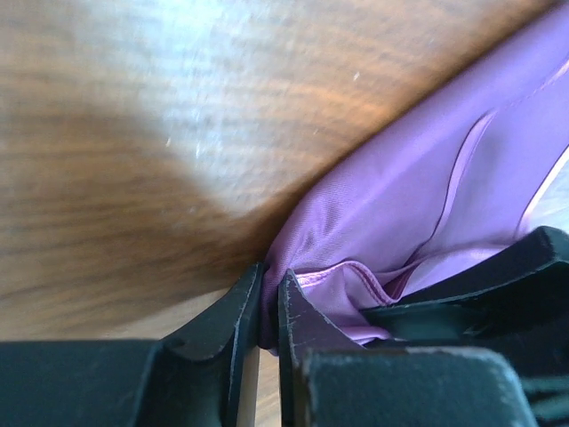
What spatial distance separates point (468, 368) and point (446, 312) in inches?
6.25

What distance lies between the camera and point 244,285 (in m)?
0.121

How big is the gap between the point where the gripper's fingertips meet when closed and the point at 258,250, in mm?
12

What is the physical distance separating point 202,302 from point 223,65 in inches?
3.65

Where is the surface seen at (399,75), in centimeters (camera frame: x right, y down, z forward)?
(4.4, -5.6, 13.8)

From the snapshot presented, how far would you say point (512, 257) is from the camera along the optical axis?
0.161 metres

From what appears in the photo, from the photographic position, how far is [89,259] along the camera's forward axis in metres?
0.105

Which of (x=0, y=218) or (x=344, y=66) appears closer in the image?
(x=0, y=218)

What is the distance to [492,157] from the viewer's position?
210mm

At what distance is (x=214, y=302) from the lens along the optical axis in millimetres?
100

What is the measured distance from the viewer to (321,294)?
168 mm

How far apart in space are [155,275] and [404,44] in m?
0.126

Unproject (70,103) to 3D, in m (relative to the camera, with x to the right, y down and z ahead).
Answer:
(-0.052, -0.027, 0.082)

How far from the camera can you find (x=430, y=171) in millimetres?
180

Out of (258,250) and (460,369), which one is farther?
(258,250)

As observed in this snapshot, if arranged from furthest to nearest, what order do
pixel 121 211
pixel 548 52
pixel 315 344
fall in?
1. pixel 548 52
2. pixel 121 211
3. pixel 315 344

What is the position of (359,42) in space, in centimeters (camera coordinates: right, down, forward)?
(2.4, -6.0, 11.9)

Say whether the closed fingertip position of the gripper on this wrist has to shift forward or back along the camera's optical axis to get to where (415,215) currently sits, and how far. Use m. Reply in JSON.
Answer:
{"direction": "forward", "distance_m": 0.045}

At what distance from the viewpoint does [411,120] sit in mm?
151

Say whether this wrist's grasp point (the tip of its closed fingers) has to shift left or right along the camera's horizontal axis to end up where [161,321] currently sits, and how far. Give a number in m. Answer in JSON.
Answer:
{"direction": "left", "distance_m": 0.043}

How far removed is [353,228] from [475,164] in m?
0.094

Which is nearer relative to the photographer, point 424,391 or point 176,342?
point 424,391

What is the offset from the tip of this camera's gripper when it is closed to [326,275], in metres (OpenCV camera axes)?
(0.026, 0.004, 0.019)

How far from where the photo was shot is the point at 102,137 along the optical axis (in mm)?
90

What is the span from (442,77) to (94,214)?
149 mm

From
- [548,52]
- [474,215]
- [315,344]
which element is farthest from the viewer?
[474,215]

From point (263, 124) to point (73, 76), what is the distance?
0.179 feet
